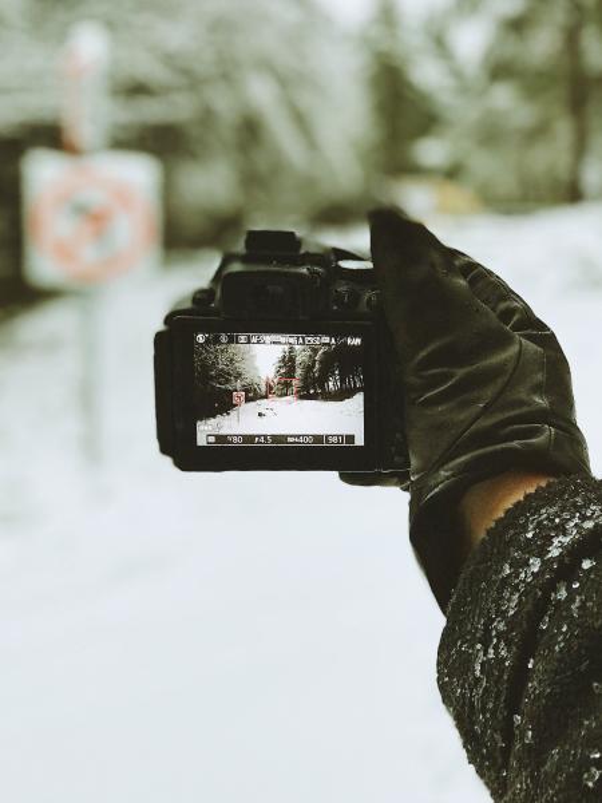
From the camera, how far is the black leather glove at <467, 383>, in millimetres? approximately 483mm
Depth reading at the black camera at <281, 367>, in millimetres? approximately 518mm
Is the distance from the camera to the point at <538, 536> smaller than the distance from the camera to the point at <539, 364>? yes
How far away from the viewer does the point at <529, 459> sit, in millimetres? approximately 461mm
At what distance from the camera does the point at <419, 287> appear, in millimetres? approximately 489mm
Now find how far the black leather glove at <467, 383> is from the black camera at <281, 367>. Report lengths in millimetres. approximately 81mm
